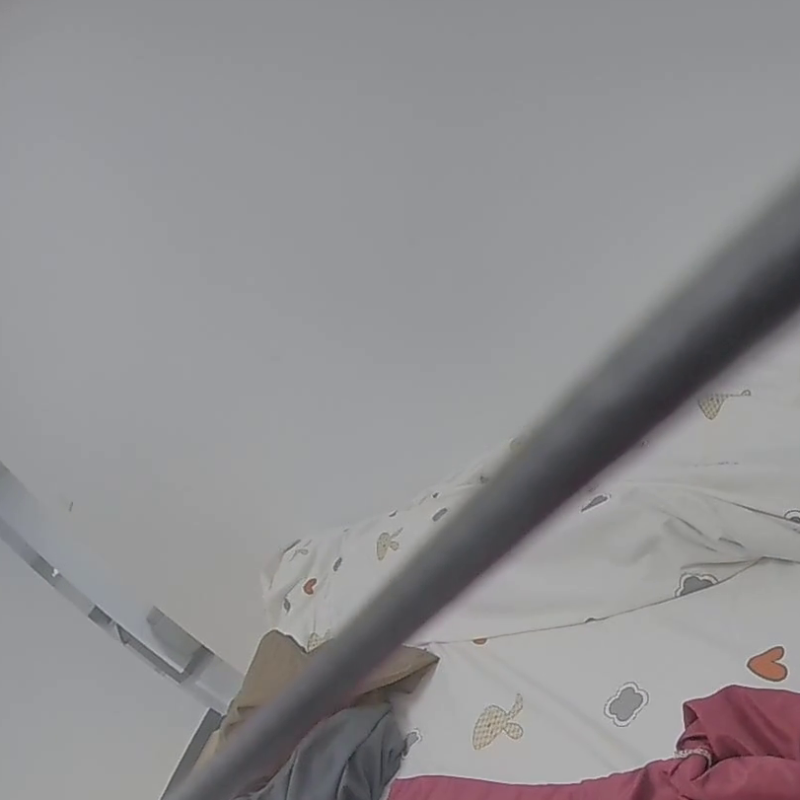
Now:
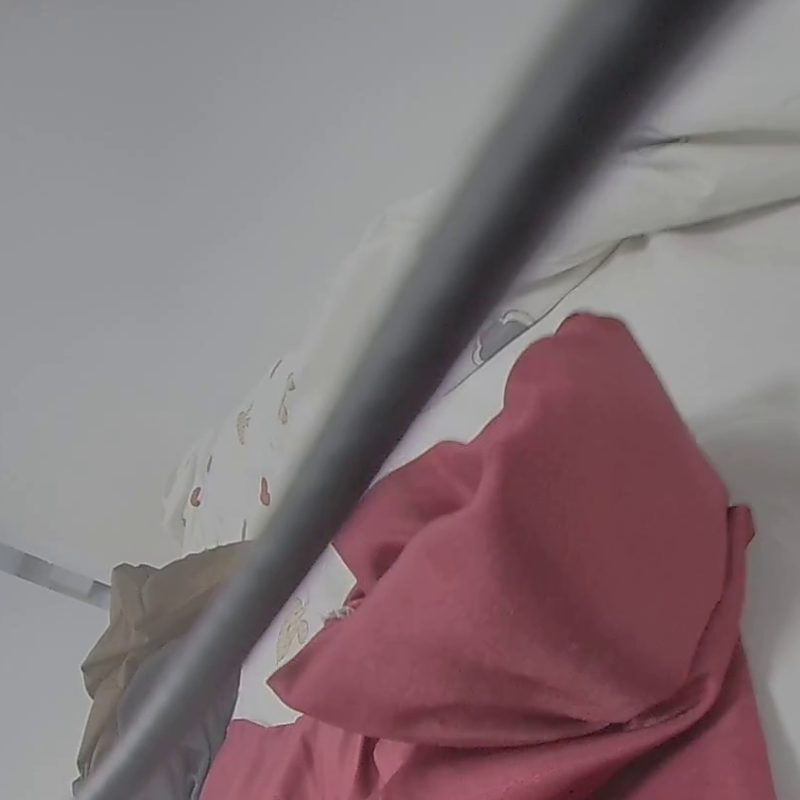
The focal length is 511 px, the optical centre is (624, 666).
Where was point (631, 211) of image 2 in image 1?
[782, 545]
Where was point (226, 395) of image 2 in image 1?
[351, 506]
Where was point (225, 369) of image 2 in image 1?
[360, 486]
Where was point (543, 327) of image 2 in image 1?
[724, 591]
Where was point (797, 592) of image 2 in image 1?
out of view
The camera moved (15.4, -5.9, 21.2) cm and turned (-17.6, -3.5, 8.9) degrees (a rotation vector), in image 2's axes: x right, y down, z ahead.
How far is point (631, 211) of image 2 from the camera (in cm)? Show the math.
Same point in image 1: (782, 545)
Lens distortion: too large to triangulate
Estimated depth ~ 18.4 cm
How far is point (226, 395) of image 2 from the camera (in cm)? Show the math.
Same point in image 1: (351, 506)
Lens distortion: too large to triangulate
Estimated depth ~ 86.2 cm
